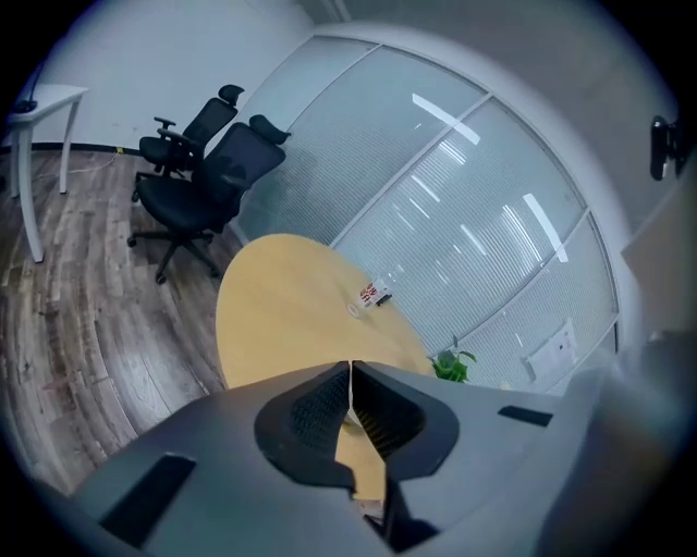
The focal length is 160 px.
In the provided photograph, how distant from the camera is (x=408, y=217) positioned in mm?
960

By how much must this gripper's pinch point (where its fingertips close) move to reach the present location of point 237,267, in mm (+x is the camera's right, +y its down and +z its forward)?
(-263, -85, 229)

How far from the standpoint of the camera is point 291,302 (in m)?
0.395

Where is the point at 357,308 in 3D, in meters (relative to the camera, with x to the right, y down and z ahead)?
(0.036, 0.106, 0.623)

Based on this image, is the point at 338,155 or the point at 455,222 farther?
the point at 338,155

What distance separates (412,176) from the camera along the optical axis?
0.905 meters

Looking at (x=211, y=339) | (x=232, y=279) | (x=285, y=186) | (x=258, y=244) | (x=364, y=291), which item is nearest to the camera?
(x=232, y=279)

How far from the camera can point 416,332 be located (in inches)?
41.65

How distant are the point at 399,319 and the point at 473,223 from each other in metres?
0.740

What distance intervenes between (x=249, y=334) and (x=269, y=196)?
1.463m

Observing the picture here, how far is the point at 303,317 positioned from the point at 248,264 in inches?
7.40

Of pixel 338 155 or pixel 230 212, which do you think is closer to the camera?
pixel 230 212

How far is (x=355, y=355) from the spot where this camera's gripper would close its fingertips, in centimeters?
35.1

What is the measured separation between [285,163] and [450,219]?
136.5cm

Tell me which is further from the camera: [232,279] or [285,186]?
[285,186]

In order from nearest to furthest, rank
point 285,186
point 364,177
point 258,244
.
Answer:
point 258,244
point 364,177
point 285,186

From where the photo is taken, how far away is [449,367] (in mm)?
453

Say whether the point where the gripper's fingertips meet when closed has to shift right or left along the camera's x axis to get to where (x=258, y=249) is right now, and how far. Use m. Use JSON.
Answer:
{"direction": "left", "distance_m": 0.267}

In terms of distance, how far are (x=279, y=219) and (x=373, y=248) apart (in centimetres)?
85.8

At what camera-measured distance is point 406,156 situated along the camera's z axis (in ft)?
2.933

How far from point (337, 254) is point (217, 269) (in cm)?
94.6

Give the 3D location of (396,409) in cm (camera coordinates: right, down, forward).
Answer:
(2.4, 6.3, 6.7)

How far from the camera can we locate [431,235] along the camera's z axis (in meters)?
0.932

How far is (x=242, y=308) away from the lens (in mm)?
281

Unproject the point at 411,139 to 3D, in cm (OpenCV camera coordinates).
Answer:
(41.8, -94.3, 85.9)

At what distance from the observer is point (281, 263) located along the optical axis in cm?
47.6

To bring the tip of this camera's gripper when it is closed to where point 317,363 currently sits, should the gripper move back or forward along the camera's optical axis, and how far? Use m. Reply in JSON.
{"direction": "forward", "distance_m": 0.213}
